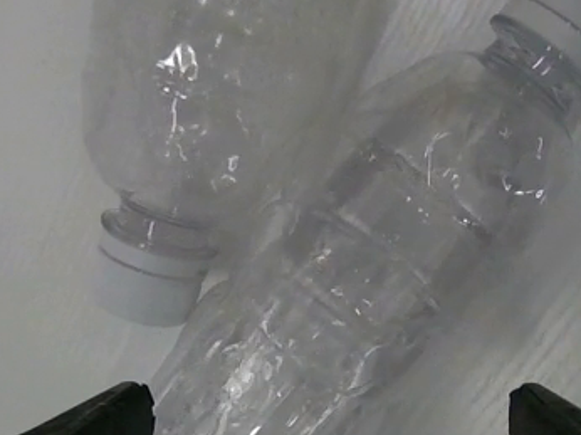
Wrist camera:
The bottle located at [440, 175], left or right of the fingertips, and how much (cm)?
Probably 3.2 cm to the right.
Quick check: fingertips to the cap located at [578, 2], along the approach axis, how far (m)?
The cap located at [578, 2]: 0.098 m.
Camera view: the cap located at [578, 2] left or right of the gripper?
Looks like right.
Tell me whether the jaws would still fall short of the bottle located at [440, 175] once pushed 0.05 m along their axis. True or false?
true
